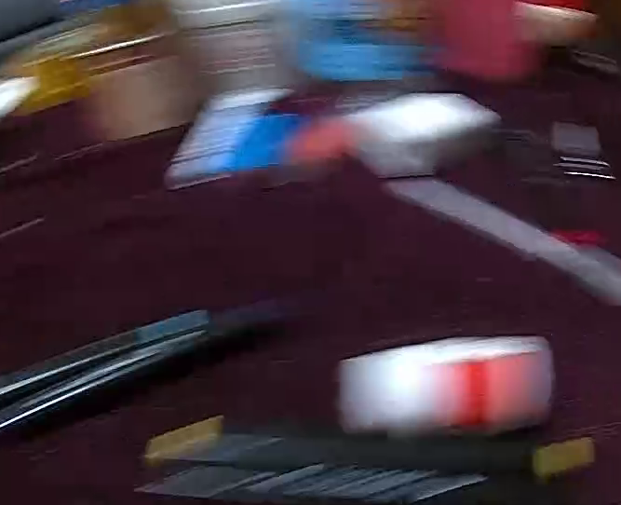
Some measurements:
### Can you tell me which is farther away, point (249, 261) or the white bottle at pixel (440, 383)?
The farther one is point (249, 261).

### distance from camera to the markers at pixel (347, 454)? Roughly is fine.
Depth: 19 cm.

### Quick one: depth of point (172, 194)? Roughly is fine.
Close to 35 cm.

### Tell me how far it is between the markers at pixel (347, 454) and point (28, 112). Roughly is fine.
Around 47 cm.

### Kindly provide the distance between point (211, 328) and the white bottle at pixel (440, 383). Roughly is fine.
Somewhere around 11 cm.

### Compute the norm of the vector from point (6, 377) to point (249, 261). Roughly is fine.
Around 13 cm.

### Which is the closer of the two, point (307, 409) or point (28, 112)?
Point (307, 409) is closer.

### depth of point (6, 377)
Roughly is fine.
Depth: 24 cm.

